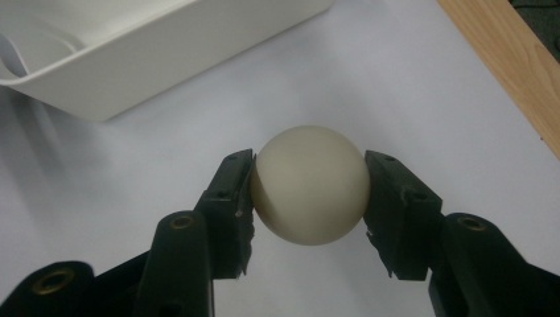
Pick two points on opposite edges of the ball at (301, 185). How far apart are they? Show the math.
Physical size ≈ 3.8 cm
Opposite edges: (251, 185), (369, 185)
Size in the image = 369 − 251 = 118 px
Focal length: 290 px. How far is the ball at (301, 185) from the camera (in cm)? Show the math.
Distance from the camera = focal length × physical size / size in the image = 290 × 3.8 / 118 = 9.3 cm
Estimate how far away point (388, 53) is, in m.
0.292
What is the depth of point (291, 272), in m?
0.246
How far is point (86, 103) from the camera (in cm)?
21.5
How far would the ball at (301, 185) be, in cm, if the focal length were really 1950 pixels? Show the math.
Distance from the camera = focal length × physical size / size in the image = 1950 × 3.8 / 118 = 62.8 cm
